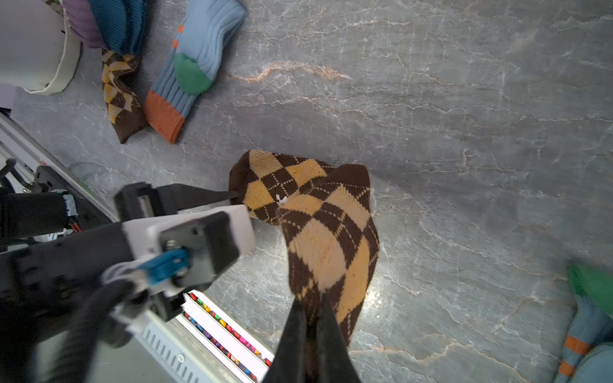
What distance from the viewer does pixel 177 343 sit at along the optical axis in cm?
30.0

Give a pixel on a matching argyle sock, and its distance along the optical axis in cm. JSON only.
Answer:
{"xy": [121, 99], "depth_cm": 29.9}

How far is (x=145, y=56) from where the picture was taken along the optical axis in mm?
305

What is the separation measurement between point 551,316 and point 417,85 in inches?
8.45

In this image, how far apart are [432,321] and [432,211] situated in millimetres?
98

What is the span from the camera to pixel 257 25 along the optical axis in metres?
0.251

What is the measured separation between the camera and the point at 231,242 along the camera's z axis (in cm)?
13.8

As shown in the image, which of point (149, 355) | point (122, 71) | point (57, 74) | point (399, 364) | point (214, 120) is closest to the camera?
point (399, 364)

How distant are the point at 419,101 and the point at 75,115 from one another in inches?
20.23

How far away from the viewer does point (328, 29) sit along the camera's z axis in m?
0.226

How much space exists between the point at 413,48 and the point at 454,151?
98 mm

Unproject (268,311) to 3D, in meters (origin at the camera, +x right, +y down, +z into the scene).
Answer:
(-0.047, 0.139, 0.255)

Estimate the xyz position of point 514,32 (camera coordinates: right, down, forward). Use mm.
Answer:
(173, -120, 179)

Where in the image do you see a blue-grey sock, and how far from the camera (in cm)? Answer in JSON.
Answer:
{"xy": [189, 76], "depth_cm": 26.3}

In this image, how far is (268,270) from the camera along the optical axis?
0.832 feet

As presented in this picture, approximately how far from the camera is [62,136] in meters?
0.365

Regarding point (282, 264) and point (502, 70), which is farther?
point (282, 264)

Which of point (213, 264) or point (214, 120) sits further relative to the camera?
point (214, 120)

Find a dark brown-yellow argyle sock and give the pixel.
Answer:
(319, 212)

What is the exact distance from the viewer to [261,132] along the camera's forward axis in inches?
9.91
